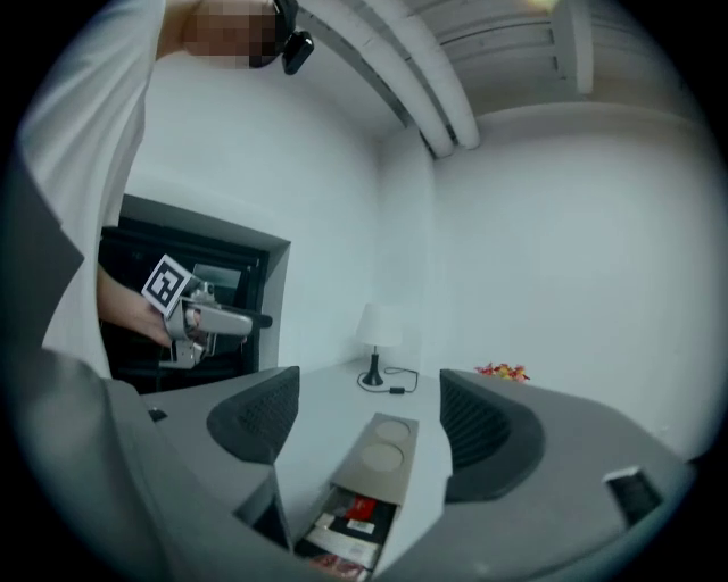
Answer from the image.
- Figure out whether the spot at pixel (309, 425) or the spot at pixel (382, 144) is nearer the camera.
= spot at pixel (309, 425)
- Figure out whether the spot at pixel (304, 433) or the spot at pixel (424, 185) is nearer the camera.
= spot at pixel (304, 433)
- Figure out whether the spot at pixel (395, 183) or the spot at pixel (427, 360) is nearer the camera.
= spot at pixel (427, 360)
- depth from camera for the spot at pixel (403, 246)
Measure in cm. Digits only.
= 105.8
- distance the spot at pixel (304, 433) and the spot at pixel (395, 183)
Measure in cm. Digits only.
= 148.2
